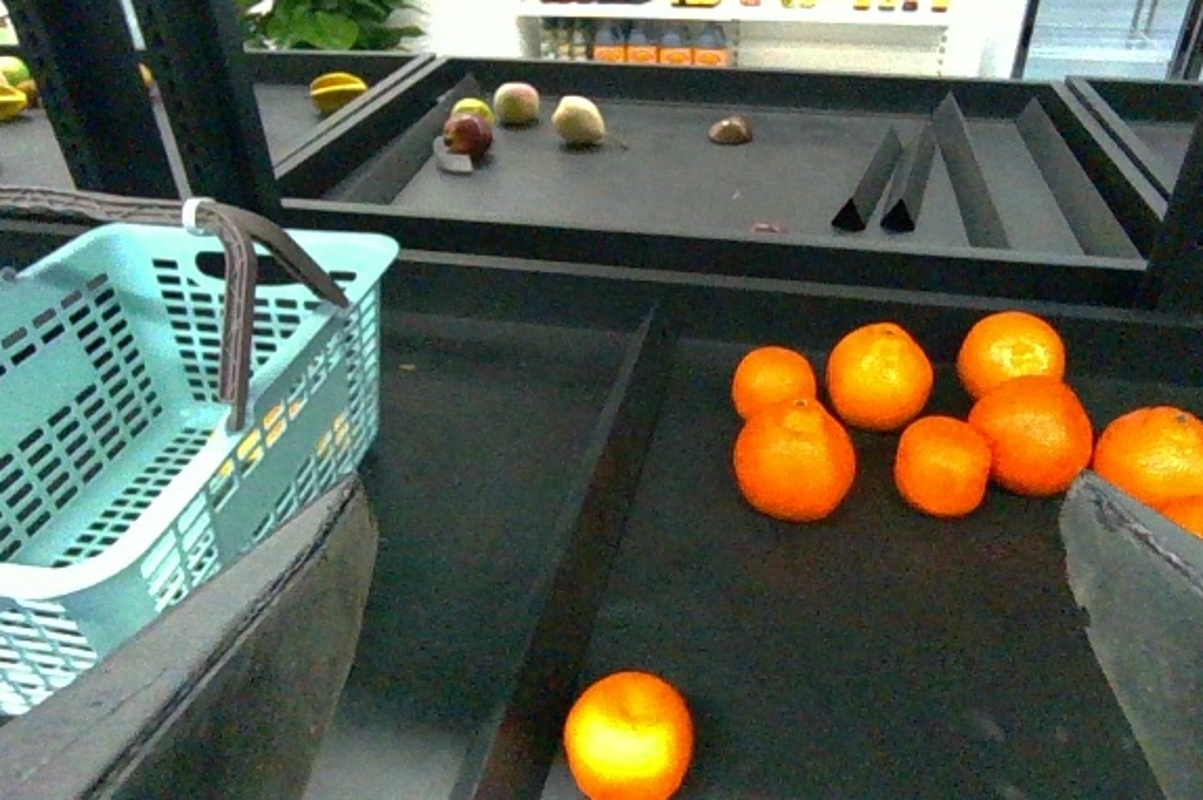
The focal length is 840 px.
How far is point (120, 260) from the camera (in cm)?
71.9
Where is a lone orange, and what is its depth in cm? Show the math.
Location: (627, 738)
Edge pixels: (564, 735), (694, 735)
Size in the image = 694 − 564 = 130 px
Actual size ≈ 7.4 cm
Distance = focal length × actual size ÷ size in the image = 840 × 7.4 ÷ 130 = 47.8 cm
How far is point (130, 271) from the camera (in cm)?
72.9
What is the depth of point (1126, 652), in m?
0.087
